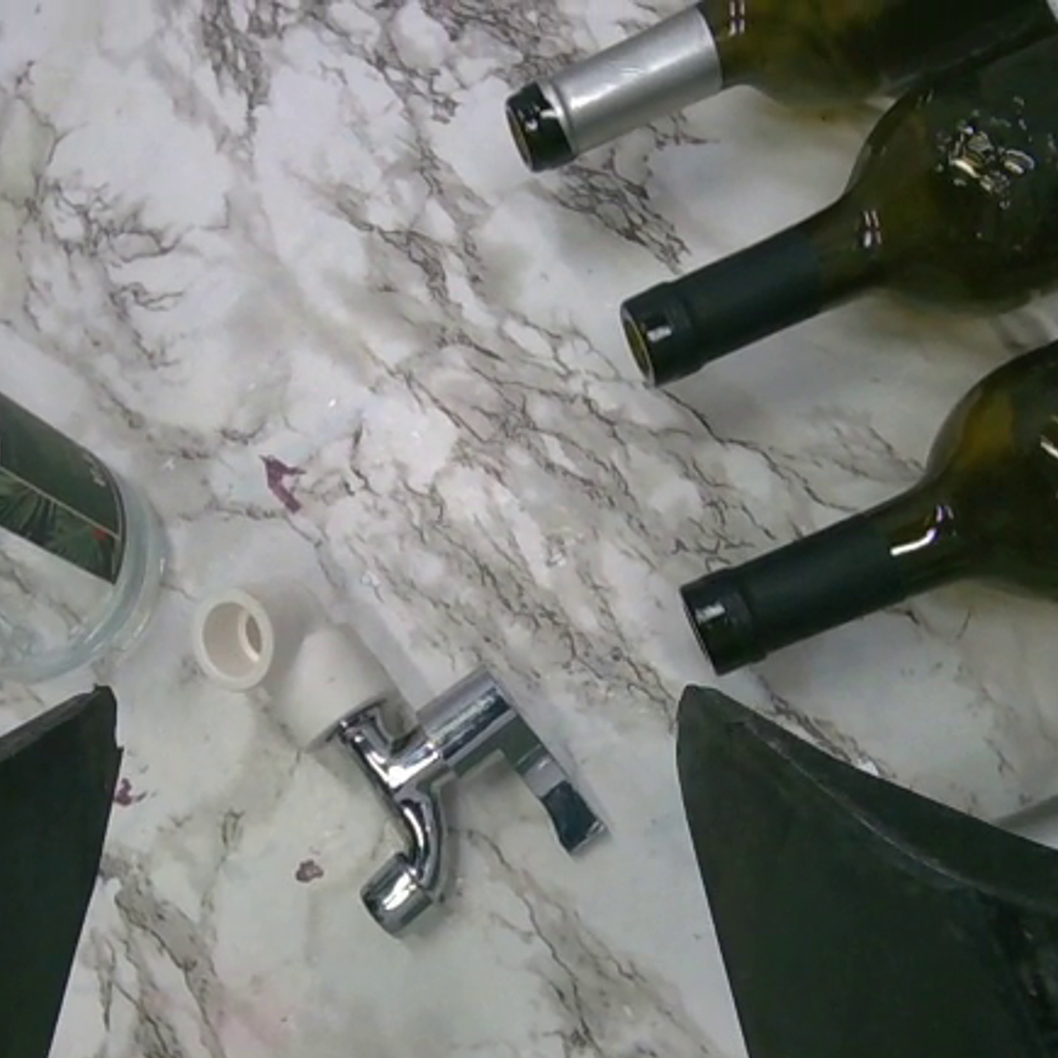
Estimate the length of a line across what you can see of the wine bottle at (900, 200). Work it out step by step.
Physical size: about 5.8 cm
Opposite edges: (872, 134), (946, 305)
Size in pixels = sqrt((946 - 872)^2 + (305 - 134)^2) = 186 px
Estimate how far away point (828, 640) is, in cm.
31.1
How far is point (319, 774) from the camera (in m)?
0.34
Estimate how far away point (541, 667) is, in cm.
33.1
